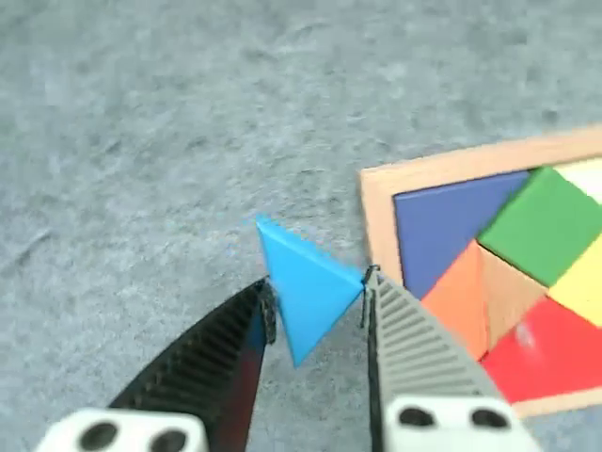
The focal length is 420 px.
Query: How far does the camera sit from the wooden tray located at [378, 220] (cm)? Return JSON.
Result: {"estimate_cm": 15.6}
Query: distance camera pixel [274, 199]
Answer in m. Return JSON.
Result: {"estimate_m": 0.163}
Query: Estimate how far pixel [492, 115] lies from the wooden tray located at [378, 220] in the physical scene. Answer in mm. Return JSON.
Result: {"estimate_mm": 55}
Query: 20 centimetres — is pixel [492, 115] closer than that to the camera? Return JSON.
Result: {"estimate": true}
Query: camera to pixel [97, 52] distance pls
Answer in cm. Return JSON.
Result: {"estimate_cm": 14.7}
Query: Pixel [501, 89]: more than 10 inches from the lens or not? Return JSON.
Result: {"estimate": false}
